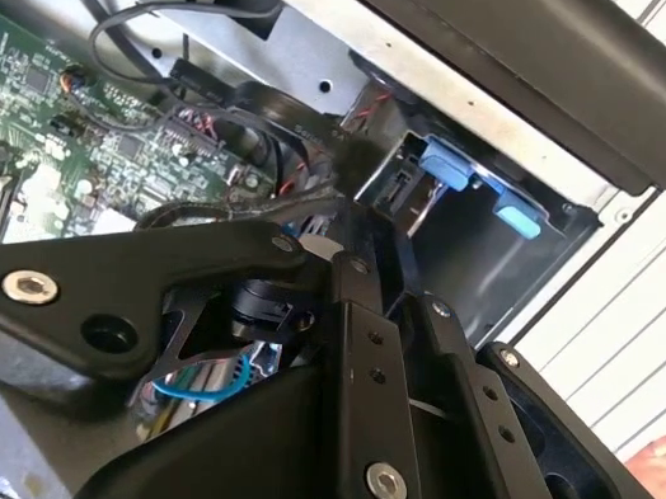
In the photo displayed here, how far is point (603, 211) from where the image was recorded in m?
0.152

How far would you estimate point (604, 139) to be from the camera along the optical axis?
14.0cm

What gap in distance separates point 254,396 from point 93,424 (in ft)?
0.075

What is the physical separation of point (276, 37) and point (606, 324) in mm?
306

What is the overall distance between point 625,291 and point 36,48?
403mm

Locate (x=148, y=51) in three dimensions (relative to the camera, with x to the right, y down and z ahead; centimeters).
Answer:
(-10.6, -11.3, 29.3)

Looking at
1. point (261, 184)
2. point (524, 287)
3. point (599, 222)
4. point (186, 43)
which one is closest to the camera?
point (599, 222)

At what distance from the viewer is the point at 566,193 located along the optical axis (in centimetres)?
14.9

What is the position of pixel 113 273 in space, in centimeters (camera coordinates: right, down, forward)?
(-3.5, 0.4, 8.1)

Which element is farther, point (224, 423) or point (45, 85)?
point (45, 85)

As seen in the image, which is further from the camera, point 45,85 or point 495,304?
point 45,85

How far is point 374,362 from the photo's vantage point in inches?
3.40

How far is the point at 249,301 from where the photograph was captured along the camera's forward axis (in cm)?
10.7

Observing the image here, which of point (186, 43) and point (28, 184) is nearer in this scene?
point (186, 43)

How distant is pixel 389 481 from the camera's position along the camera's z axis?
66 mm

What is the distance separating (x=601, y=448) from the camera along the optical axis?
0.097m

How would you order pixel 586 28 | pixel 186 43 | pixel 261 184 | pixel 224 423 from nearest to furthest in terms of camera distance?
pixel 224 423, pixel 586 28, pixel 186 43, pixel 261 184

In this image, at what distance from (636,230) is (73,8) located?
0.370 metres

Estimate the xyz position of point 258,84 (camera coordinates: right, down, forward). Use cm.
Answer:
(-1.7, -3.8, 11.8)

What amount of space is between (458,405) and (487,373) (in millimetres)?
13

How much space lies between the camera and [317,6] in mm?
132

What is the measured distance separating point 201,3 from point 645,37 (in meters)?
0.153

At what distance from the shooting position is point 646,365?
1.224ft
